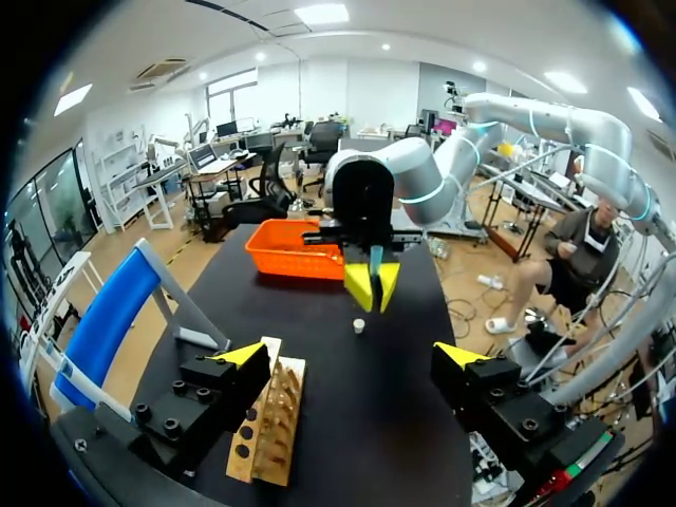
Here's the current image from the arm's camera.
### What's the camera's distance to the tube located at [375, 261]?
Looks like 18.8 cm.

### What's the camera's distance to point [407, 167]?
Looks like 33.0 cm.

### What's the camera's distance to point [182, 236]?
Looks like 217.3 cm.

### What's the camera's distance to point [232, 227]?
Looks like 139.6 cm.

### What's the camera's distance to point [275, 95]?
Looks like 389.4 cm.

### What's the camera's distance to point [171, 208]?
Looks like 286.1 cm.

